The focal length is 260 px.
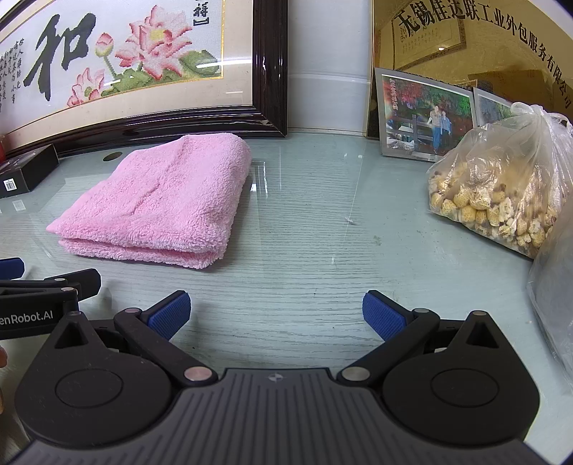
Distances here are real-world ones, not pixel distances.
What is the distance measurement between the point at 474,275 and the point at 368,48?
15.12 inches

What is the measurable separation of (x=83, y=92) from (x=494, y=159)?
2.009 feet

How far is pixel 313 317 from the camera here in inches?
6.12

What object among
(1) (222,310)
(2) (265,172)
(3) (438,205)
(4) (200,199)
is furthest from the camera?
(2) (265,172)

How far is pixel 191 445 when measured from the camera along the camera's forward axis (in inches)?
1.34

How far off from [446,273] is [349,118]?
33.7 cm

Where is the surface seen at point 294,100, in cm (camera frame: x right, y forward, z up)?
(2.9, 41.4, 22.8)

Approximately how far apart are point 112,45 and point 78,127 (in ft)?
0.548

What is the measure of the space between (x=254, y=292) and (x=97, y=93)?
0.454 meters

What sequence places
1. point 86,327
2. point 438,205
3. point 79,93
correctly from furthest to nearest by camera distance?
point 79,93, point 438,205, point 86,327

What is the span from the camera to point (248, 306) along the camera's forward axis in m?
0.162

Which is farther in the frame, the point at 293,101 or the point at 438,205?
the point at 293,101

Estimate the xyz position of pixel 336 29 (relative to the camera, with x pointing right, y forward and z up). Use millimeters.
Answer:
(96, 333, 335)

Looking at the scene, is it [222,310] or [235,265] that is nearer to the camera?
[222,310]

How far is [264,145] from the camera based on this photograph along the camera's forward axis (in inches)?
14.27

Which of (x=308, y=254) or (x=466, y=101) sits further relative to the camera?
(x=466, y=101)

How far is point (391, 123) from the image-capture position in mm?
334

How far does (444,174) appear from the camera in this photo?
0.230m

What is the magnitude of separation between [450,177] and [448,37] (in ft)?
0.963

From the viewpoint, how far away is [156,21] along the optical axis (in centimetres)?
29.1

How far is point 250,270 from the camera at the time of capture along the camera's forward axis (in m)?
0.185

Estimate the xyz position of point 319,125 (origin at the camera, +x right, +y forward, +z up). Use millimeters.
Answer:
(74, 436, 189)

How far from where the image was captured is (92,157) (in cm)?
37.2
